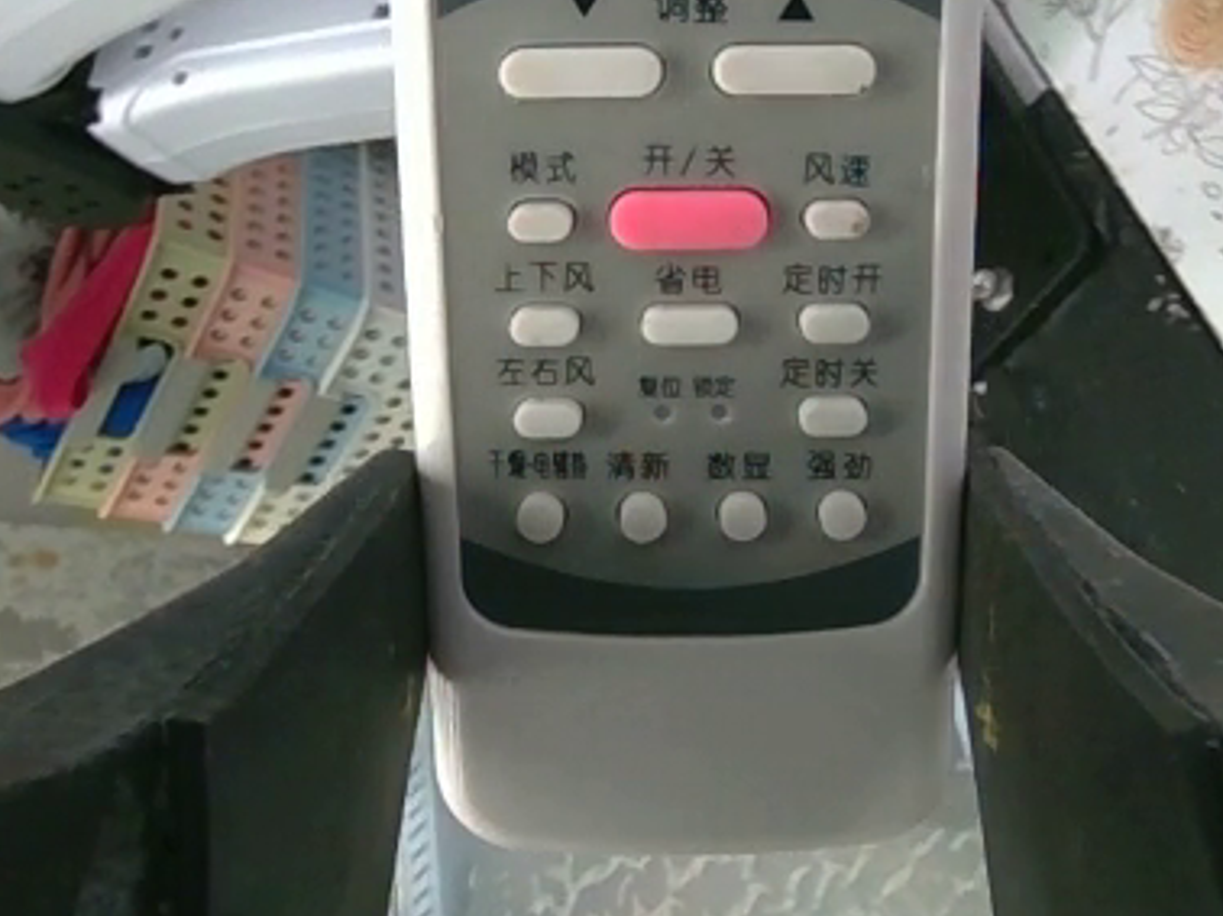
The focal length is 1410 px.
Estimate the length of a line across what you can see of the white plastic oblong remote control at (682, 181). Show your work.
Actual size ~ 5.2 cm
Edges: (402, 181), (972, 181)
Size in pixels = 972 - 402 = 570 px
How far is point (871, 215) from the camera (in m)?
0.128
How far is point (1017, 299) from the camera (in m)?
0.432
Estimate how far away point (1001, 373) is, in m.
0.437
